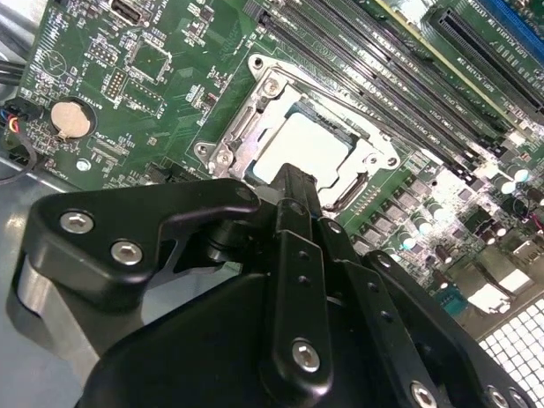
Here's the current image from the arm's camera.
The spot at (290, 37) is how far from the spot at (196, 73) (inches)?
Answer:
2.0 inches
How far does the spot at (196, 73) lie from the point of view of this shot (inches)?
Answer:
7.1 inches
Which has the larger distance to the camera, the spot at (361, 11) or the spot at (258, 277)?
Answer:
the spot at (361, 11)
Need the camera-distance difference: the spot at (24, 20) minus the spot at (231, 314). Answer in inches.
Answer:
4.2 inches
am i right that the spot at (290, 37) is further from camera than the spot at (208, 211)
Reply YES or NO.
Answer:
YES
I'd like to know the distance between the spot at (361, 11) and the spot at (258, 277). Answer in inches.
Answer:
5.6 inches
